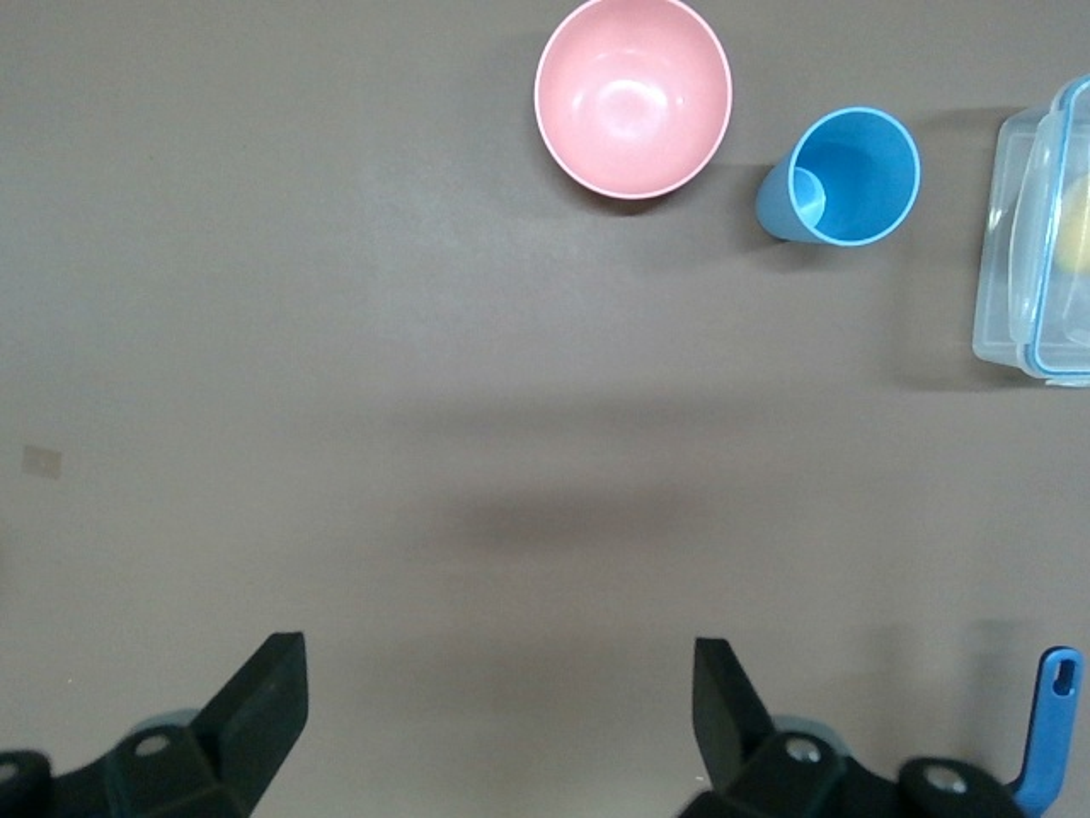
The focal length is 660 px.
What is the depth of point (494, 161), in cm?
50.2
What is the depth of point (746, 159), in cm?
50.5
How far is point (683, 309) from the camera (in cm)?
52.2
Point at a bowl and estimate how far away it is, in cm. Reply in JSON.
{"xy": [634, 94], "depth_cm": 48.0}
